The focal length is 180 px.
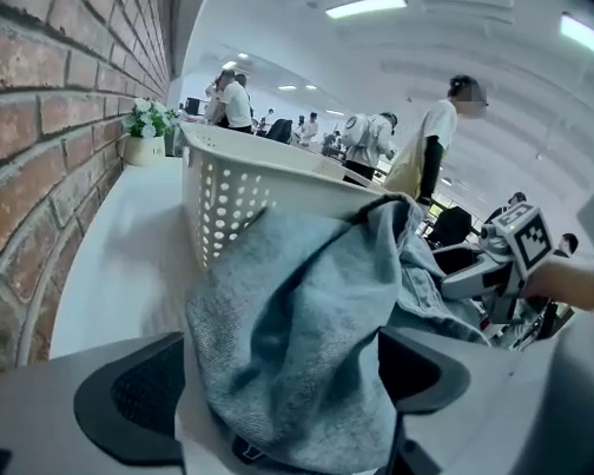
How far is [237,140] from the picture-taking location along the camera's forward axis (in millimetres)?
316

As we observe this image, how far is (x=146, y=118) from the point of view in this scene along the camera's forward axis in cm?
30.3

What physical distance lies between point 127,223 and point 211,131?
0.211 m

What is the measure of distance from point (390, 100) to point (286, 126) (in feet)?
11.245

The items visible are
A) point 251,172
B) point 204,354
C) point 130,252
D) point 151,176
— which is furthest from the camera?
point 151,176

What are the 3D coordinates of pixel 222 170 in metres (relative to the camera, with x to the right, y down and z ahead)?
(-0.050, -0.046, 0.111)

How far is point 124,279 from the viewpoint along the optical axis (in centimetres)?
13.7

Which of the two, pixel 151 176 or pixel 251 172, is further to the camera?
pixel 151 176

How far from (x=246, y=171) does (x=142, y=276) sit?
0.164 meters

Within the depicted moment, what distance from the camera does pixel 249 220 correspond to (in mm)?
147

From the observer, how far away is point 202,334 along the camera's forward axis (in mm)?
86

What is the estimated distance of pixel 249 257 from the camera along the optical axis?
0.411 ft

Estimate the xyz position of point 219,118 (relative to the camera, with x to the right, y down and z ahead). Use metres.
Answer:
(-1.056, -1.697, 2.123)

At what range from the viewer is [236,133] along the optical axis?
30.6cm

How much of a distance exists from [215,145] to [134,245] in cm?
22.4

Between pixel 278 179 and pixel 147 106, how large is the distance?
0.463m

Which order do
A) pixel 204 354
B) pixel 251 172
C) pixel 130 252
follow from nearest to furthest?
pixel 204 354 < pixel 251 172 < pixel 130 252

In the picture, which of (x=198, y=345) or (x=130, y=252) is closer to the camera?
(x=198, y=345)

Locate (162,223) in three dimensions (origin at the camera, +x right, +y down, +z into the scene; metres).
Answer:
(-0.208, -0.025, 0.232)

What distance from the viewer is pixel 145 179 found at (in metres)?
0.320

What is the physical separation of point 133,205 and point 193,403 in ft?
1.025

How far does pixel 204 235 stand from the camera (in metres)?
0.147

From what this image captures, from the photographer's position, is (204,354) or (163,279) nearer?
(204,354)
